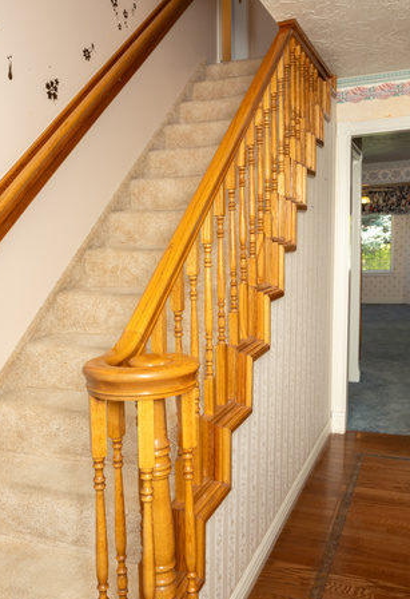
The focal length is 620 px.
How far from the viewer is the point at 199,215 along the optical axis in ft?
6.18

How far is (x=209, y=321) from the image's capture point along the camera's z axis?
1.97 metres

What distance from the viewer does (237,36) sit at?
6.08m

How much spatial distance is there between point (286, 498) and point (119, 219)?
1.69 metres

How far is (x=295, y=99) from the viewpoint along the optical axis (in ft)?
10.4

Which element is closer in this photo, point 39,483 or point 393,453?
point 39,483

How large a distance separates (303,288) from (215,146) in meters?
1.02

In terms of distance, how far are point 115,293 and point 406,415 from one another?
3024 millimetres

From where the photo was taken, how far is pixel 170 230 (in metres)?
3.26

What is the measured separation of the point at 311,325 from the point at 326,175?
0.99m

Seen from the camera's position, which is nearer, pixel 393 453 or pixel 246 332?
pixel 246 332

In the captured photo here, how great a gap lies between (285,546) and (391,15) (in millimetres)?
2494

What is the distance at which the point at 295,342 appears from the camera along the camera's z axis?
326cm

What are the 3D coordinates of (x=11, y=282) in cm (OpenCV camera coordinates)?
(-84, -7, 265)

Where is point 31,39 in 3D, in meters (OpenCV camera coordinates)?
(-0.78, -1.15, 2.80)

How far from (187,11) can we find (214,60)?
23.4 inches

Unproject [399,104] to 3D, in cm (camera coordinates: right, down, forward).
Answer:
(121, -120, 410)

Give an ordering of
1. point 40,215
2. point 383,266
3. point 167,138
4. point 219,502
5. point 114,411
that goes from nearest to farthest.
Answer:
1. point 114,411
2. point 219,502
3. point 40,215
4. point 167,138
5. point 383,266

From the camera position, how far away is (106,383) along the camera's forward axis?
1294 millimetres

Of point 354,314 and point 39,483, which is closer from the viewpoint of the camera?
point 39,483

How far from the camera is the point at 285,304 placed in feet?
9.73

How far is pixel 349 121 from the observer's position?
4.24m

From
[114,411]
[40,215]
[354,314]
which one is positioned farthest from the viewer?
[354,314]
